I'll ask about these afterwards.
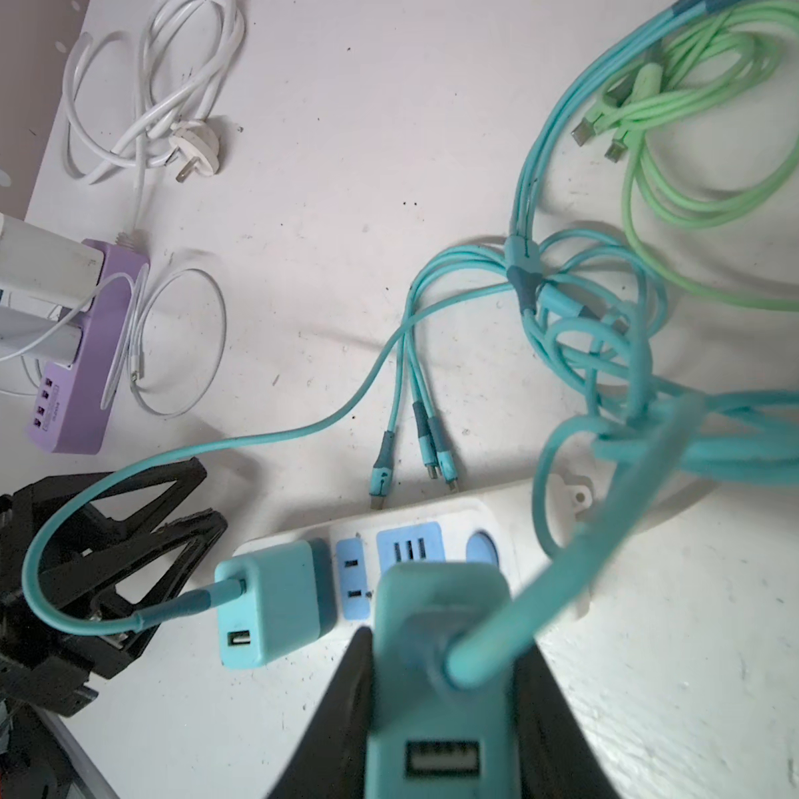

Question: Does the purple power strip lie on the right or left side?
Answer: left

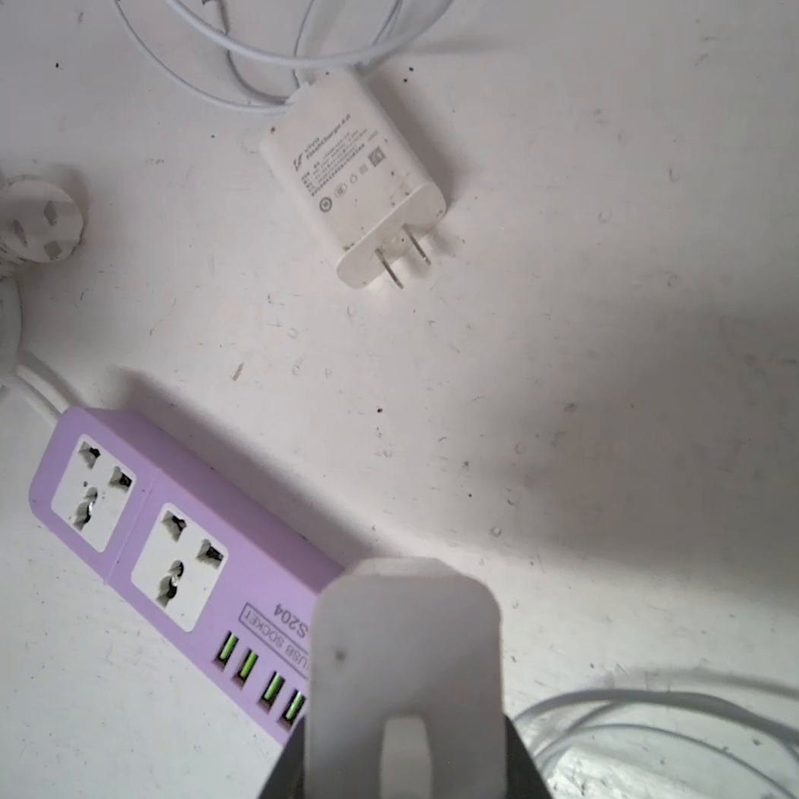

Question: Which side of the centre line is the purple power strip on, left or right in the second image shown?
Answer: left

